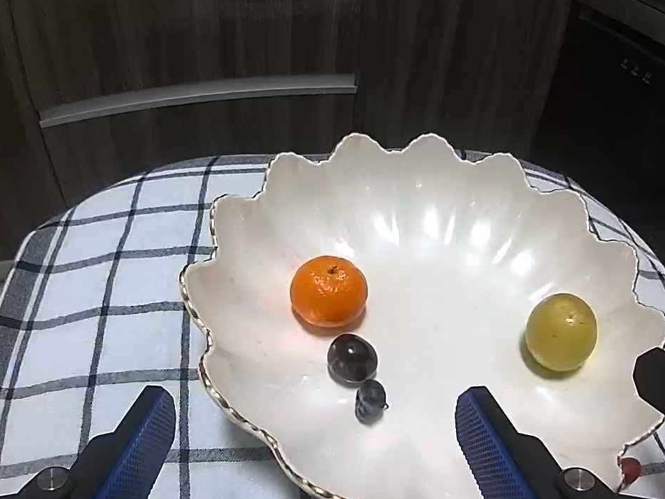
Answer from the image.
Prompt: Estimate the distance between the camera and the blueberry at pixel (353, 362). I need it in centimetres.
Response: The camera is 23.2 centimeters from the blueberry at pixel (353, 362).

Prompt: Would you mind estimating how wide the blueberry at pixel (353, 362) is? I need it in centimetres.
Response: Somewhere near 2.8 centimeters.

